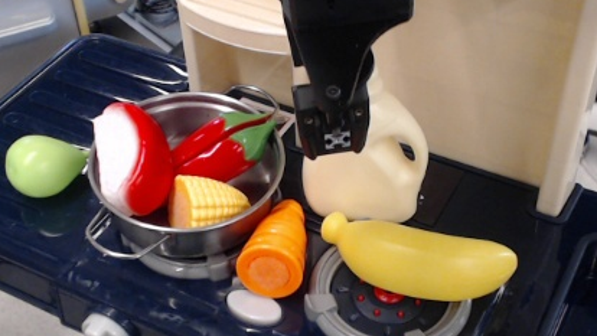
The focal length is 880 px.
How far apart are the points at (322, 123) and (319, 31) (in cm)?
3.5
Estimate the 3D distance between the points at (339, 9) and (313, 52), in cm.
1.8
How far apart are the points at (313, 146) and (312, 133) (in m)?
0.009
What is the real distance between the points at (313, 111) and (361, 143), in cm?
3.2
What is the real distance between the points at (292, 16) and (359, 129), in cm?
5.1
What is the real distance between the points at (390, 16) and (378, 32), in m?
0.007
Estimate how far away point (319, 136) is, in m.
0.342
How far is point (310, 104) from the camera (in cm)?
33.2
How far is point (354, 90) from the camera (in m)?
0.316
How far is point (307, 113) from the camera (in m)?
0.330
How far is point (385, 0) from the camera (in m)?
0.321
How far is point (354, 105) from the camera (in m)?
0.330
